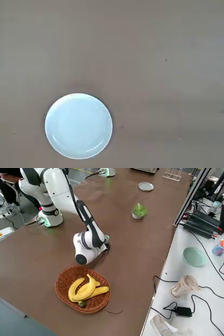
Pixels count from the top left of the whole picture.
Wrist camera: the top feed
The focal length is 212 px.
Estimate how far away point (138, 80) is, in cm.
57.3
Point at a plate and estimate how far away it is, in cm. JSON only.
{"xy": [79, 126], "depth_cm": 58.7}
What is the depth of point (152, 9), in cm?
54.1
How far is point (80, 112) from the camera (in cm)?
57.9
